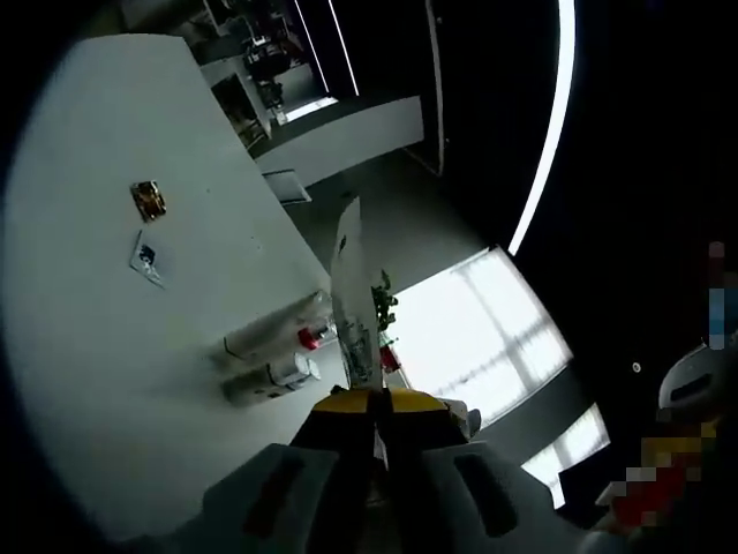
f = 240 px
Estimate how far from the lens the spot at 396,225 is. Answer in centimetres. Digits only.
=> 320.1
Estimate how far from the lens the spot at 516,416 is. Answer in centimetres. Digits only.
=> 190.2
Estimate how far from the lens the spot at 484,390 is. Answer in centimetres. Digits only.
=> 216.3
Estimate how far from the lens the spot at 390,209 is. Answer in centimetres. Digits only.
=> 333.4
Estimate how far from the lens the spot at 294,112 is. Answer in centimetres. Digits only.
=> 474.4
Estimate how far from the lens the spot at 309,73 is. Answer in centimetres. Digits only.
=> 427.5
